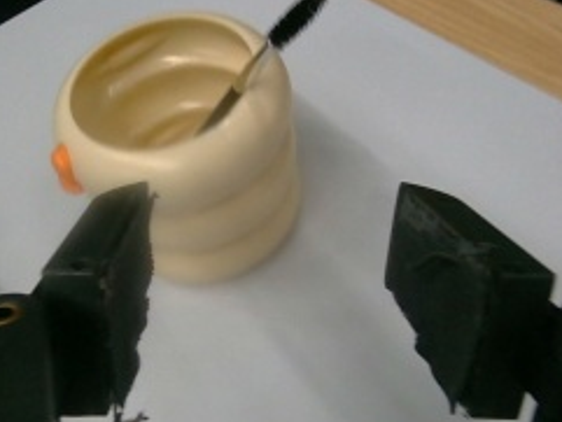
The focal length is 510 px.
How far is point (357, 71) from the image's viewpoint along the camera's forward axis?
1.080 feet

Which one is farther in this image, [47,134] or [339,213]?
[47,134]

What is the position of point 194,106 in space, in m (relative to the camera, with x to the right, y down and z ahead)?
(-0.046, -0.055, 0.261)

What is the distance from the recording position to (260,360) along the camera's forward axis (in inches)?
9.33

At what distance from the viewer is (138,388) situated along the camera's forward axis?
234 millimetres

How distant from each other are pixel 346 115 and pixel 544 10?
0.179m

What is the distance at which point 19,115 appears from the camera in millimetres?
338

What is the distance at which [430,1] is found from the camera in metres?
0.390

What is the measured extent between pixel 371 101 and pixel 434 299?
244 mm

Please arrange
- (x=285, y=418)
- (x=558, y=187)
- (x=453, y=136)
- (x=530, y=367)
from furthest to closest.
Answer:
(x=453, y=136) > (x=558, y=187) > (x=285, y=418) > (x=530, y=367)

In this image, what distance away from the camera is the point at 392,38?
342 mm

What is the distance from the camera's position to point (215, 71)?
248mm

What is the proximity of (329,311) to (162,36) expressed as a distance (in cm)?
15.3

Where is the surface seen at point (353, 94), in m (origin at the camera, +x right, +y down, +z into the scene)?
(0.044, -0.072, 0.319)

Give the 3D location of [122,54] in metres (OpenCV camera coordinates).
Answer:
(-0.074, -0.073, 0.229)

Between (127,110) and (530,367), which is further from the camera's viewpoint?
(127,110)

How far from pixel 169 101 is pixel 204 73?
24mm

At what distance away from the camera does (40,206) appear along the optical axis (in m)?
0.295

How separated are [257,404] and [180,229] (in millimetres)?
87

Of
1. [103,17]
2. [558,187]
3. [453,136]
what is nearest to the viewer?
[558,187]

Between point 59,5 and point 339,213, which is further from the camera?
point 59,5

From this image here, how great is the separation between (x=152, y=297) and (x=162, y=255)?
38mm

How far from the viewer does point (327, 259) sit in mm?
261
